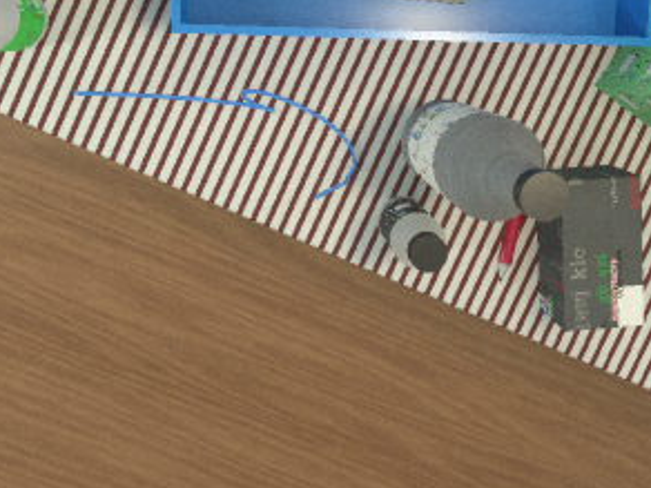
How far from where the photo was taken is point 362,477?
69.36 inches

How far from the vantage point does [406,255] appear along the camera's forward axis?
74.3cm

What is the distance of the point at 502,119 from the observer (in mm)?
651

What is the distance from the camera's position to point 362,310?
5.554 feet

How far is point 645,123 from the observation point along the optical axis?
0.85 m
